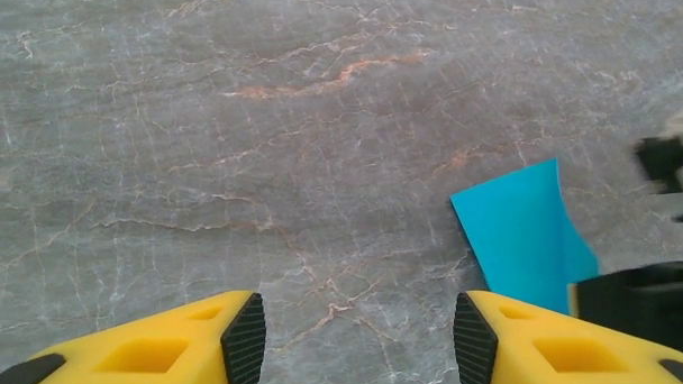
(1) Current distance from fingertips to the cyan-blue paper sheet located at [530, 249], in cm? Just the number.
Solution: 26.7
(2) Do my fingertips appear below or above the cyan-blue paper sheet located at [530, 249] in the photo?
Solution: below
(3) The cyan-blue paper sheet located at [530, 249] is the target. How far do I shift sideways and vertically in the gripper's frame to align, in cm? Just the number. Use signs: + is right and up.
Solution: (12.6, -13.6)
